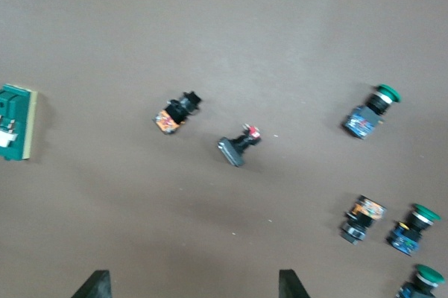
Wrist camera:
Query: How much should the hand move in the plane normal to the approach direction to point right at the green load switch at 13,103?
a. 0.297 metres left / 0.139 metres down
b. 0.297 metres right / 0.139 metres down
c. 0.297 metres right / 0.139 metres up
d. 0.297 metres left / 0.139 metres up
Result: d. 0.297 metres left / 0.139 metres up
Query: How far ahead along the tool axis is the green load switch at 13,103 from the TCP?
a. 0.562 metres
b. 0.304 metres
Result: b. 0.304 metres
